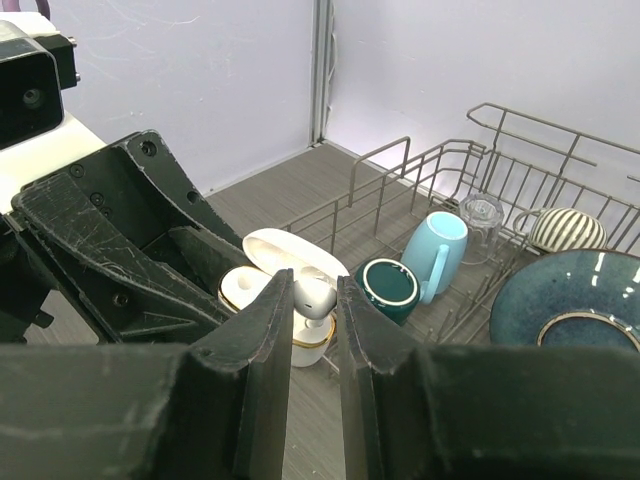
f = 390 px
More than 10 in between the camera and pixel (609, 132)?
Yes
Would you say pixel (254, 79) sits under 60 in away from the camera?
Yes
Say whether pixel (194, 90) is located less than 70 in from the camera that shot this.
Yes
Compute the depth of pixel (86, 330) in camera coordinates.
It's 21 in away.
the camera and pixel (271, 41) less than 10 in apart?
No
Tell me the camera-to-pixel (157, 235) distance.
8 in, roughly.
